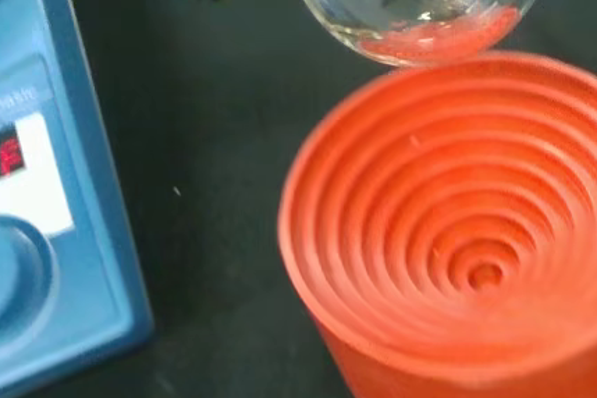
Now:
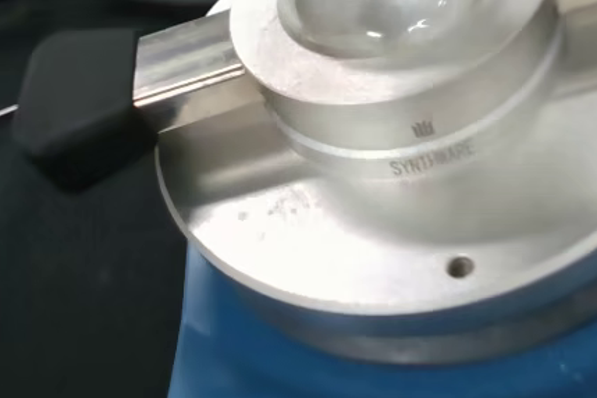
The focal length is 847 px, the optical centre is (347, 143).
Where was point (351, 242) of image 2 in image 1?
out of view
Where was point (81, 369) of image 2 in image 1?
out of view
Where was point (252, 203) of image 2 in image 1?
out of view
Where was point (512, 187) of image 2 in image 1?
out of view
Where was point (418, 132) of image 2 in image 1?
out of view
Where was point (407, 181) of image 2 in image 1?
out of view
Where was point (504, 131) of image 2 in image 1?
out of view
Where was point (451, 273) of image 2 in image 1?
out of view
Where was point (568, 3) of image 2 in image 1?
out of view
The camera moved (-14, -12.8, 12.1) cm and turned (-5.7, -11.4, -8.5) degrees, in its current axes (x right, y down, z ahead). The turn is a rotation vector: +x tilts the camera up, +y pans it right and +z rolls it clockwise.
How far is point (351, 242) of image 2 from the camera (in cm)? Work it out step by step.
In image 1: out of view, so can't triangulate
Estimated depth: about 18.8 cm
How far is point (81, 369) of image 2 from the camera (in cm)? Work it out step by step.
In image 1: out of view, so can't triangulate
Estimated depth: about 30.2 cm
